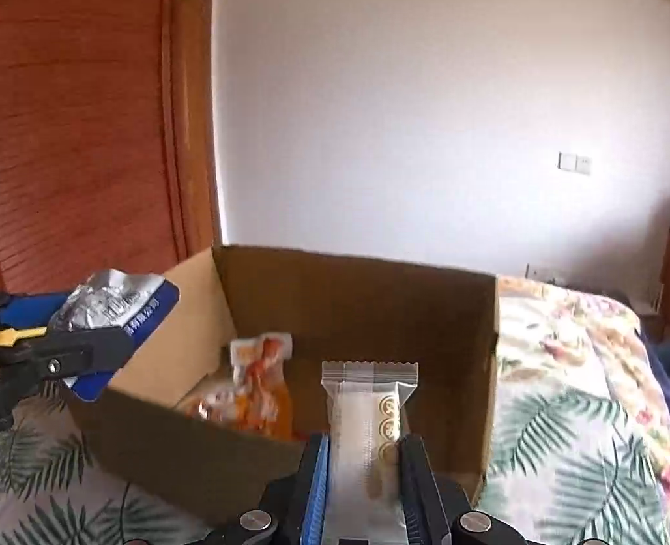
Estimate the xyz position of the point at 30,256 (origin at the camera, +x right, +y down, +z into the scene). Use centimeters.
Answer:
(-73.0, -7.5, 76.2)

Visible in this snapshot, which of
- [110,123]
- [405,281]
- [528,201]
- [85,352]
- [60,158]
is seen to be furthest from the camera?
[528,201]

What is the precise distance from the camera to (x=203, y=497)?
220mm

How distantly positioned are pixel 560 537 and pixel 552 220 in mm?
1868

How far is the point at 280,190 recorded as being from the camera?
88.11 inches

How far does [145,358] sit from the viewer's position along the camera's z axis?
0.334 meters

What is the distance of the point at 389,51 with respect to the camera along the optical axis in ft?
5.780

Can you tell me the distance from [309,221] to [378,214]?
15.53 inches

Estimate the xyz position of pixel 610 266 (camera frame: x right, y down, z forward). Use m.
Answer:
(1.405, -0.086, 1.722)

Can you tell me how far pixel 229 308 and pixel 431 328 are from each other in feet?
0.754

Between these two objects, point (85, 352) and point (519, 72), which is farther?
point (519, 72)

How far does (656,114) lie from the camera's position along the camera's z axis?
1368 millimetres

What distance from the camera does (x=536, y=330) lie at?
3.199 ft

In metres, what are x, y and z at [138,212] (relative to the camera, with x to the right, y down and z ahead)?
(-0.596, -0.200, 1.116)

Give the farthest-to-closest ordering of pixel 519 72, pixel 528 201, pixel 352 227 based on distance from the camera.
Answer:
pixel 352 227, pixel 528 201, pixel 519 72

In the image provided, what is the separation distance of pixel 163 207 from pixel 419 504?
1.313 m

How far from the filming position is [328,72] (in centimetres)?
190.0

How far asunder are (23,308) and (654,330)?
6.730 feet

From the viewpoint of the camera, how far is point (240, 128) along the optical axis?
7.163ft

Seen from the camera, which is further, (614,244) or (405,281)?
(614,244)

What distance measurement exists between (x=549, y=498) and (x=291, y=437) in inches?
8.44

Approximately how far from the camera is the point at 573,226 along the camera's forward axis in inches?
68.41

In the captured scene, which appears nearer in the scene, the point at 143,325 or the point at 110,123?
the point at 143,325
